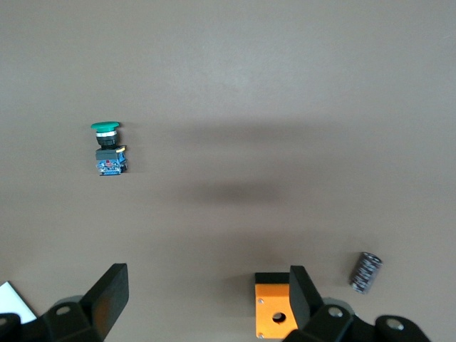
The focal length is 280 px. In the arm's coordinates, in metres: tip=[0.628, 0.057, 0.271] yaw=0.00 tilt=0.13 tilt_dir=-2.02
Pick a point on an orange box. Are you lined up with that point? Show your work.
Orange box: pixel (278, 313)
Going straight down, the gripper lands at: (230, 170)
Gap right in the picture ≈ 0.076 m
Gap up in the picture ≈ -0.223 m
Picture right, in the arm's axes = (cos(yaw), sin(yaw)) = (cos(0.00), sin(0.00)) = (1.000, 0.000)
Picture up, in the arm's axes = (-sin(yaw), cos(yaw)) = (0.000, 1.000)
Move = gap right * picture right + gap up * picture up = 0.076 * (1.000, 0.000) + (-0.223) * (0.000, 1.000) = (0.076, -0.223) m
Goal = tip + move = (0.628, 0.057) + (0.076, -0.223) = (0.704, -0.166) m
Distance to move = sqrt(0.076^2 + (-0.223)^2) = 0.236 m
Lined up (within 0.02 m)? 0.236 >= 0.02, so no
